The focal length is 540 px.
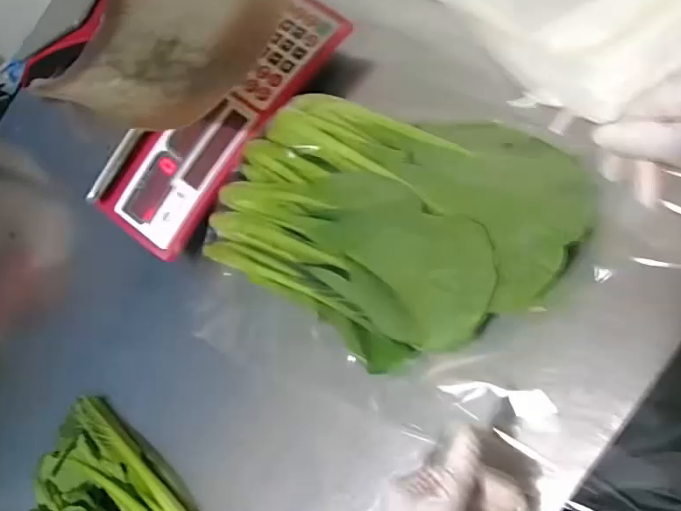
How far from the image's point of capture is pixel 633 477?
0.303 m

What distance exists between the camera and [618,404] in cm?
33.3

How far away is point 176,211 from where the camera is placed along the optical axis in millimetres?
529

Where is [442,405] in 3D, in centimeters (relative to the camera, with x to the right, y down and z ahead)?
(7.3, 11.0, 37.7)

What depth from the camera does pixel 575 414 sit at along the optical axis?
34.2 cm

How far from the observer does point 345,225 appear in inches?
16.82

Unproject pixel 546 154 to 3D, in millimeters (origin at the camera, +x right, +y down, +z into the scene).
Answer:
(145, -78, 369)

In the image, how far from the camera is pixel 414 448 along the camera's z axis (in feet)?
1.243

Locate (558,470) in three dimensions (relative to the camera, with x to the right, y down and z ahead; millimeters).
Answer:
(150, 150, 332)

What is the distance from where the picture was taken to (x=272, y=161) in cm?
51.0

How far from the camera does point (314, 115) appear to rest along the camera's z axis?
0.470m

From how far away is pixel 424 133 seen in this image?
41.9 centimetres
